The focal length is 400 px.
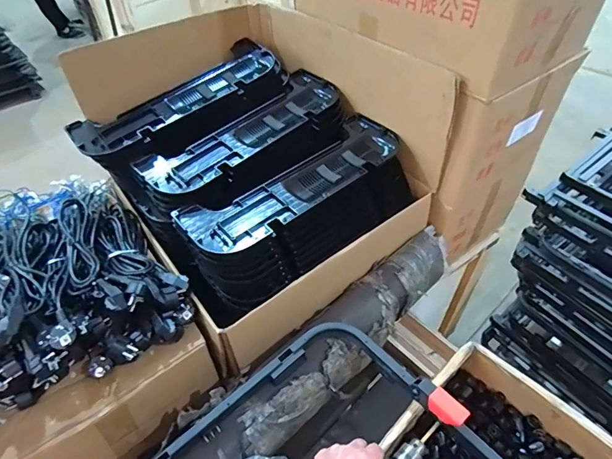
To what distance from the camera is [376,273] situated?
32.58 inches

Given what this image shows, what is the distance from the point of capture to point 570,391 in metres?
1.354

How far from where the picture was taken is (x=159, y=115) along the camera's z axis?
0.864 m

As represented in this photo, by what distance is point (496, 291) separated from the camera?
1826 mm

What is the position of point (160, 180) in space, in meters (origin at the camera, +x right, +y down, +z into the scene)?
(-0.283, -0.096, 0.786)

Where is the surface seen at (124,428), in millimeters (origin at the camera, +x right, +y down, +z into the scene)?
(-295, 323, 655)

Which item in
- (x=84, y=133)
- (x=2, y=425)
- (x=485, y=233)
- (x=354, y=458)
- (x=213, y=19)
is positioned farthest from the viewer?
(x=485, y=233)

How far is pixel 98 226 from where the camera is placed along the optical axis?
791 millimetres

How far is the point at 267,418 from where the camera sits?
651mm

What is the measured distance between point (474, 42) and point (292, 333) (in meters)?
0.598

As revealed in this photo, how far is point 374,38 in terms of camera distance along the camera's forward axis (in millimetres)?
800

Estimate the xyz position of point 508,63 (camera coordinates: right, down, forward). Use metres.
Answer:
(0.328, -0.269, 0.654)

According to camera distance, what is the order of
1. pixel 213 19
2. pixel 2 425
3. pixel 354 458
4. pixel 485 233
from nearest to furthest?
pixel 354 458
pixel 2 425
pixel 213 19
pixel 485 233

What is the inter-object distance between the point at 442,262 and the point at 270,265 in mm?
400

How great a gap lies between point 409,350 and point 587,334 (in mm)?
642

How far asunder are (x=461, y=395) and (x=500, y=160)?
0.481 metres

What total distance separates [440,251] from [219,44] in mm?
722

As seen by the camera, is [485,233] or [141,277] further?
[485,233]

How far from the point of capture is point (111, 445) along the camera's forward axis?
658 millimetres

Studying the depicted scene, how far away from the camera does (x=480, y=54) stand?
2.140 feet

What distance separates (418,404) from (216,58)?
895mm

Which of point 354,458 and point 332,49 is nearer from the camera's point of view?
point 354,458
